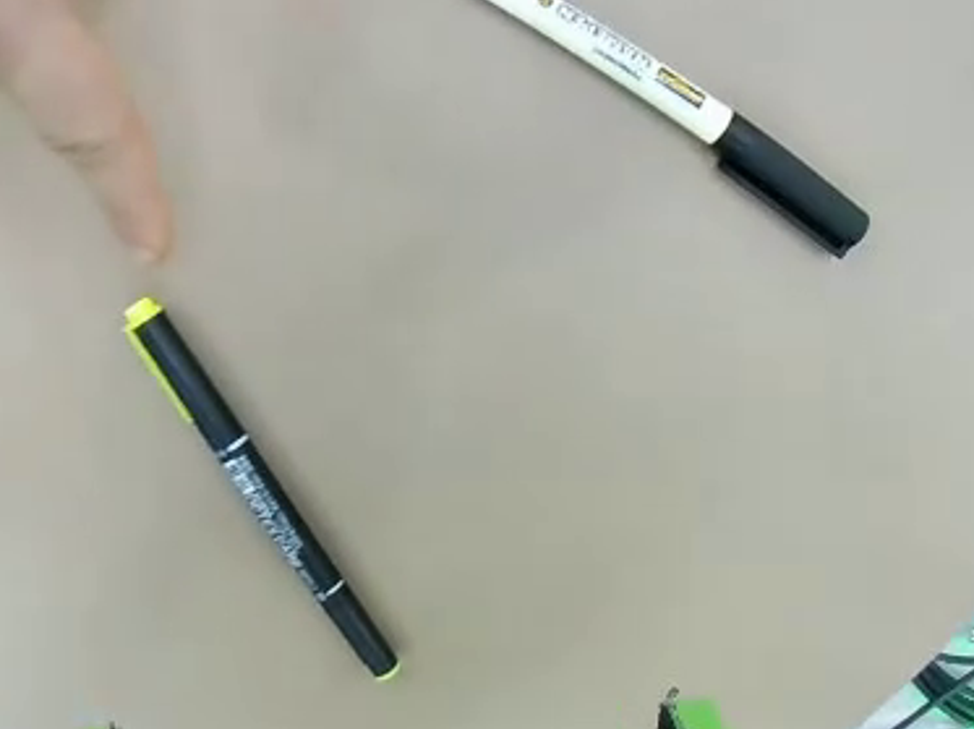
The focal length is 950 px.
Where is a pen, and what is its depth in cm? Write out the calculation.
Position in the image: (265, 492)
Edges: (134, 305), (384, 678)
Span in pixels = sqrt((384 - 134)**2 + (678 - 305)**2) = 449 px
Physical span ~ 13.3 cm
Depth = focal length * physical span / span in pixels = 950 * 13.3 / 449 = 28.1 cm
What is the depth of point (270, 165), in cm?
24.9
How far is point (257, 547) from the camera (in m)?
0.28
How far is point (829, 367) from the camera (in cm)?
25.4
